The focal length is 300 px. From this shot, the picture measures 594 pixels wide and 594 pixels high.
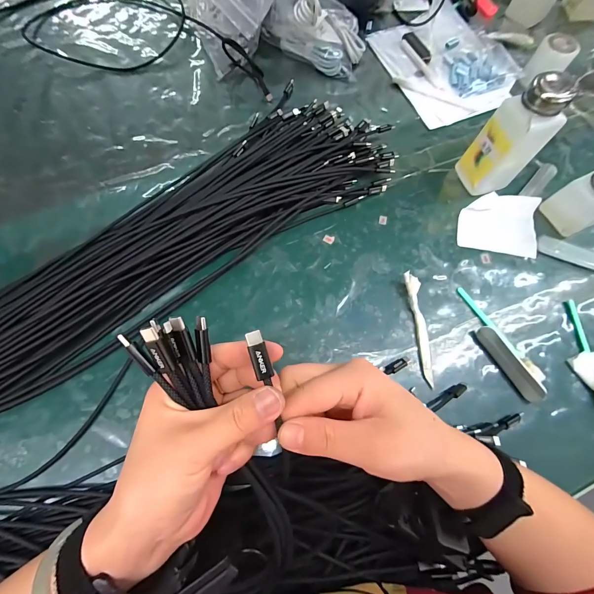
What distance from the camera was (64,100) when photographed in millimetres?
437

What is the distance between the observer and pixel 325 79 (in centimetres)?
46.2

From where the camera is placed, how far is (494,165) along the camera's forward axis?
0.339m

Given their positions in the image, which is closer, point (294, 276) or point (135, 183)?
point (294, 276)

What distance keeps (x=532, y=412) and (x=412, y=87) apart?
18.39 inches

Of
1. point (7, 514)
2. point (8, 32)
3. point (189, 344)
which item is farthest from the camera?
point (8, 32)

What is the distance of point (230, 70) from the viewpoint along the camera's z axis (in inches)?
17.86

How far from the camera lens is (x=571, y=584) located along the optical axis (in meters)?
0.200

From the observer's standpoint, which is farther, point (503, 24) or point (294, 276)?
point (503, 24)

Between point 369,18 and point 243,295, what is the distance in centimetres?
54.2

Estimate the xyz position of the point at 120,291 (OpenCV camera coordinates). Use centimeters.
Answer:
(-19.0, -0.6, 31.7)

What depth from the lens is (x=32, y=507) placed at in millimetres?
267

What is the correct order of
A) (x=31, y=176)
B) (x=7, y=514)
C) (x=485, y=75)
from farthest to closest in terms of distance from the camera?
(x=485, y=75), (x=31, y=176), (x=7, y=514)

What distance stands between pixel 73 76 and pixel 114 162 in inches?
7.36

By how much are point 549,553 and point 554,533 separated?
0.54 inches

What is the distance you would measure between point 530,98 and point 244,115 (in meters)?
0.342

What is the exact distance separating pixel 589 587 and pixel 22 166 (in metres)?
0.711

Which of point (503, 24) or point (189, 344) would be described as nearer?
point (189, 344)

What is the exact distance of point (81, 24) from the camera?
1.617ft

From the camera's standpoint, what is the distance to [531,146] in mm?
326

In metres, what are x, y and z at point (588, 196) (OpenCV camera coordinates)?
(0.327, -0.113, 0.332)

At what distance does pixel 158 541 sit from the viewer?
0.481ft

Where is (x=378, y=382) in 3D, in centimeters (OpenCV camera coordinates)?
(4.6, 4.9, 16.8)
